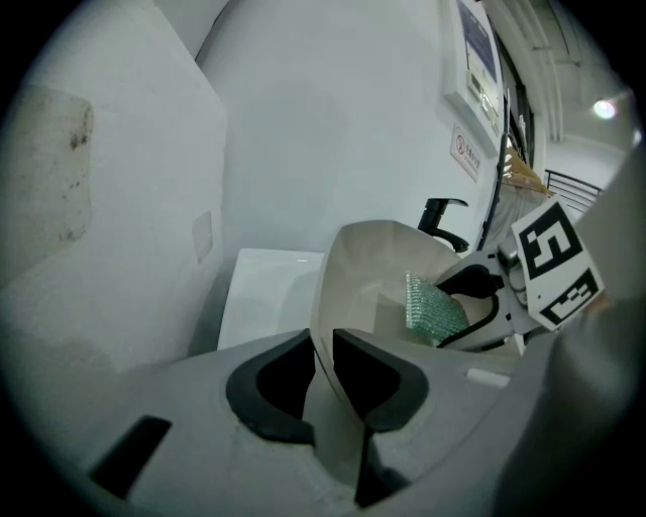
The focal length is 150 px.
**Question:** How far is pixel (337,196) from where the picture was taken?
1. 61.8 cm
2. 30.5 cm
**Answer:** 2

**Question:** How far is pixel (337,196) to pixel (392,181)?
1. 7.1 cm
2. 14.5 cm
**Answer:** 2

**Question:** Which is nearer in depth, pixel (315,202) or pixel (449,338)?
1. pixel (315,202)
2. pixel (449,338)
**Answer:** 2

**Question:** Depth estimate for pixel (392,181), please.
1. 58.5 cm
2. 32.3 cm
**Answer:** 2

**Question:** Does pixel (286,223) sit beyond the 10 cm mark from the camera?
1. No
2. Yes
**Answer:** 2

**Question:** Which is the closer of the two, pixel (301,232) or pixel (447,275)?
1. pixel (447,275)
2. pixel (301,232)
**Answer:** 1

**Question:** Q: distance between pixel (286,223) and pixel (447,275)?
1. 29.8 cm
2. 43.8 cm
3. 64.3 cm
**Answer:** 1

